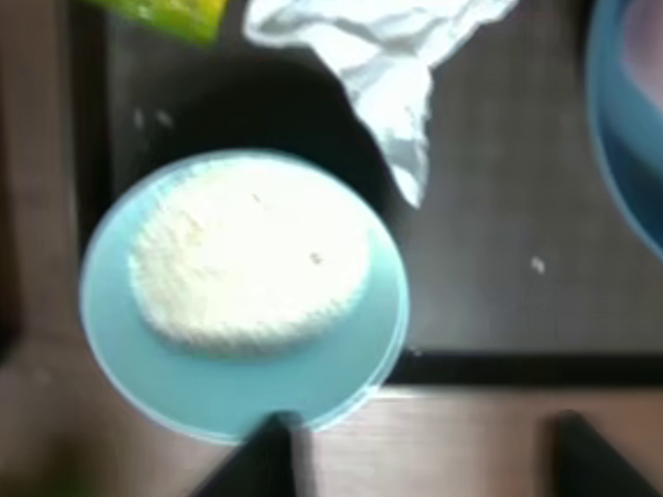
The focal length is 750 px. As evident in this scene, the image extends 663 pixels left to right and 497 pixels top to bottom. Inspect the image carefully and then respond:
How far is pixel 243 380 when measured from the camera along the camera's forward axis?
330mm

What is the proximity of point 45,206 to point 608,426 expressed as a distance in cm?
28.5

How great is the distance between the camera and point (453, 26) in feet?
0.922

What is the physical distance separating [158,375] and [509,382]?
159mm

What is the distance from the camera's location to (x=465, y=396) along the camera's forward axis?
36.6cm

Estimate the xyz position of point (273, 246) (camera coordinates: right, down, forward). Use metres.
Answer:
(-0.023, -0.002, 0.318)

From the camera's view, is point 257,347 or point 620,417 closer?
point 257,347

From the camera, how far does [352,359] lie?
1.033 feet

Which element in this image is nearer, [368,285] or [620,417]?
[368,285]

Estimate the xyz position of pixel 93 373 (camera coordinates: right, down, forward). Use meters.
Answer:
(-0.105, 0.055, 0.356)

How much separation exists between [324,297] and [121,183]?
9.7cm

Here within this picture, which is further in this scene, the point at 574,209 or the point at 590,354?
the point at 590,354

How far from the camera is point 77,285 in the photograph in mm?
339

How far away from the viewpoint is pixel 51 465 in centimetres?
37.5

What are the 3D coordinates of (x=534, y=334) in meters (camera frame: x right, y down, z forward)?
(0.097, 0.040, 0.351)

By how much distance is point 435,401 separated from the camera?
0.366 meters

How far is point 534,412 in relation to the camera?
0.371 meters

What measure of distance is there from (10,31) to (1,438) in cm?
18.6

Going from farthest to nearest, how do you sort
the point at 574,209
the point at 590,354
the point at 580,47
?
the point at 590,354, the point at 574,209, the point at 580,47

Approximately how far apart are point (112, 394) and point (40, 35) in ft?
0.530

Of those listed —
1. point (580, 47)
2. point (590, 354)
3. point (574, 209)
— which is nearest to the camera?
point (580, 47)

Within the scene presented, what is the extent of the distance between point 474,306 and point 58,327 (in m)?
0.184

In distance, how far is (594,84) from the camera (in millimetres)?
259
